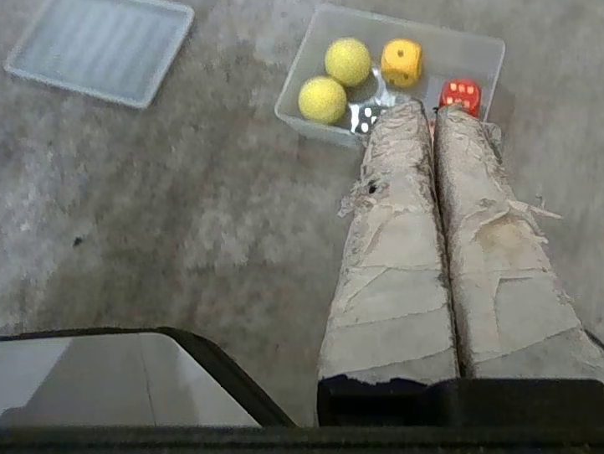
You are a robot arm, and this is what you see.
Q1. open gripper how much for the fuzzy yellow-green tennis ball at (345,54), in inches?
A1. About 2.6 in

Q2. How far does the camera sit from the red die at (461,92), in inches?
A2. About 27.5 in

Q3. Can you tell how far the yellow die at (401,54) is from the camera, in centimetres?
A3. About 72.8 cm

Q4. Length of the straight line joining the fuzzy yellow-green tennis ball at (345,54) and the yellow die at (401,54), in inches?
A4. About 3.0 in

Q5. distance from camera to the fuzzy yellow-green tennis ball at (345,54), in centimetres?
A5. About 73.0 cm

